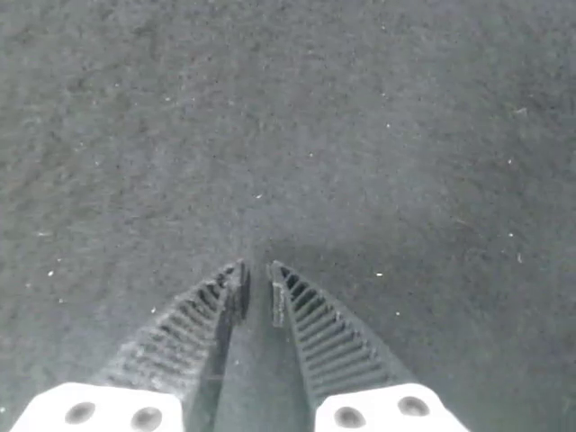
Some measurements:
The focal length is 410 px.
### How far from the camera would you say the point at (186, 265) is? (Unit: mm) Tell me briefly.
Estimated at 134 millimeters.

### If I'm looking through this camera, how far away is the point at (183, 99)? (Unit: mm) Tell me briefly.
Approximately 138 millimeters.

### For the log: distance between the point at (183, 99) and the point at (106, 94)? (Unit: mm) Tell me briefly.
About 25 millimeters.

